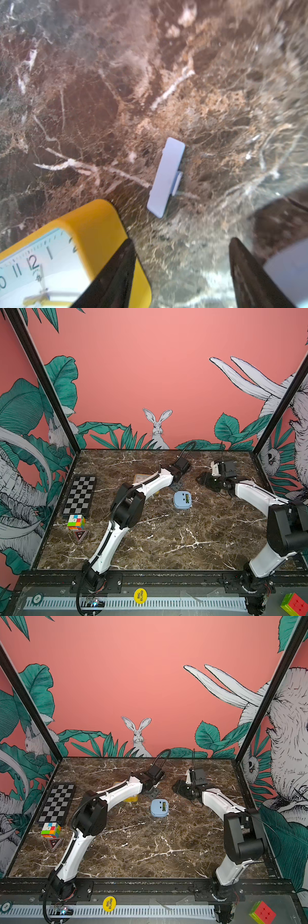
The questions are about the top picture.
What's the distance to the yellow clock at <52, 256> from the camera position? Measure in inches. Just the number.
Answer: 4.9
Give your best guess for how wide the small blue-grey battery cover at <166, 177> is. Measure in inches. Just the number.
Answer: 0.8
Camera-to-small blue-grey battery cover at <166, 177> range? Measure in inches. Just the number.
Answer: 5.4
